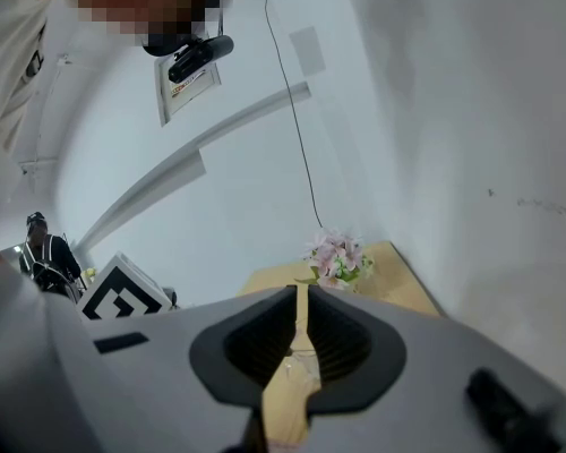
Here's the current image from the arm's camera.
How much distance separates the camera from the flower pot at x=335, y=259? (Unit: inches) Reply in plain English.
Relative to the camera, the flower pot at x=335, y=259 sits at a depth of 14.8 inches.
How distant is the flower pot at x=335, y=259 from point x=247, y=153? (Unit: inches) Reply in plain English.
The direct distance between point x=247, y=153 and the flower pot at x=335, y=259 works out to 26.7 inches.
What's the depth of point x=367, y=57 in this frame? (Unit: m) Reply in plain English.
The range from the camera to point x=367, y=57 is 0.216 meters.
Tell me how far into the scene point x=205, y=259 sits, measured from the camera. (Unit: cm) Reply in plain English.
The camera sees point x=205, y=259 at a depth of 120.6 centimeters.
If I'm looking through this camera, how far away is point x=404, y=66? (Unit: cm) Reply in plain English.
In camera coordinates, point x=404, y=66 has a depth of 14.2 centimeters.
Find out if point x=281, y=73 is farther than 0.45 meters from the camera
yes
